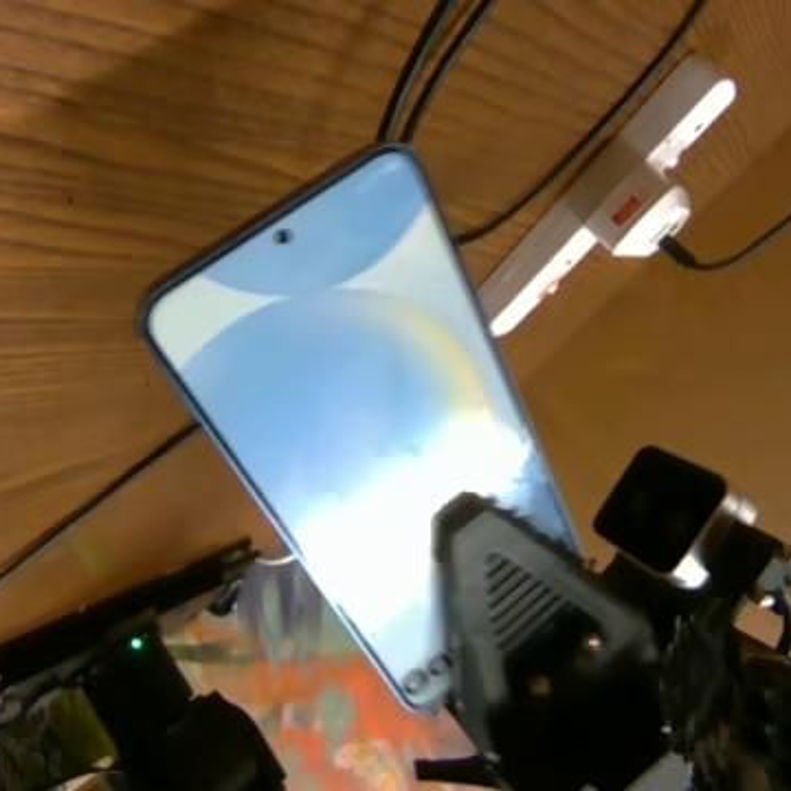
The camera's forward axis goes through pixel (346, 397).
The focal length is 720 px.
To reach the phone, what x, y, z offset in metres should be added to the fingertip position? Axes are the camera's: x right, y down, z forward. (-0.005, -0.047, 0.075)
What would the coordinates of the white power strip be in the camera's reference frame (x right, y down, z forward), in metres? (0.158, -0.108, 0.406)
